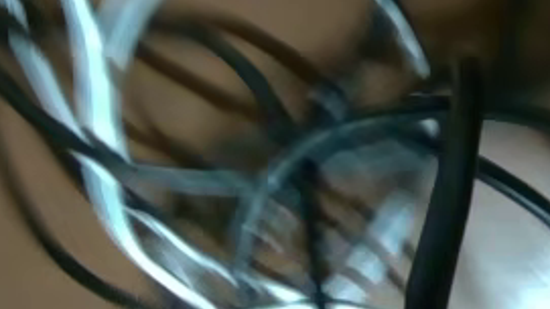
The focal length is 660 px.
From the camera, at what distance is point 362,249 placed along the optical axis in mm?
175

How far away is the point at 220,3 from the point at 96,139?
0.198 feet

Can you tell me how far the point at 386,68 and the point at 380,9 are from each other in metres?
0.01

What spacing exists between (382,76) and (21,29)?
0.12 metres

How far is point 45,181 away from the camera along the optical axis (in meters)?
0.23

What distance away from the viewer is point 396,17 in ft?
0.52

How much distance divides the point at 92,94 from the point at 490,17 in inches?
4.79

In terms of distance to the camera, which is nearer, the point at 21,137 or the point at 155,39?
the point at 155,39

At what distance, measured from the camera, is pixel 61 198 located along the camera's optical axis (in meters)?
0.22

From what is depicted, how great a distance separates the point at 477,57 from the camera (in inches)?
5.97

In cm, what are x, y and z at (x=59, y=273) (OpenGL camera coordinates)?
(-6.8, -3.9, -23.0)

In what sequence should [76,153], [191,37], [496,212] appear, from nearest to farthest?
[496,212] < [191,37] < [76,153]

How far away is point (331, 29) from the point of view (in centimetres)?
16.9

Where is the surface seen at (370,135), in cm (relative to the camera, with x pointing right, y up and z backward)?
(2.5, 0.5, -16.8)

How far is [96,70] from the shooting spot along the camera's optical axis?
208 mm

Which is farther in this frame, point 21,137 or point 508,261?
point 21,137

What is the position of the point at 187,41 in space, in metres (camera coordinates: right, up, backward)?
(-0.023, 0.031, -0.191)

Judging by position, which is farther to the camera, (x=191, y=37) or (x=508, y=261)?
(x=191, y=37)

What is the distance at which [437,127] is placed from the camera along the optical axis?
0.16 metres

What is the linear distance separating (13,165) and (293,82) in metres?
0.11

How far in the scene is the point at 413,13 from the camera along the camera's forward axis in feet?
0.52

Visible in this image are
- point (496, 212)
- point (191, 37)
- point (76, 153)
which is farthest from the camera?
point (76, 153)

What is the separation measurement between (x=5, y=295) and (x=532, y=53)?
0.19m
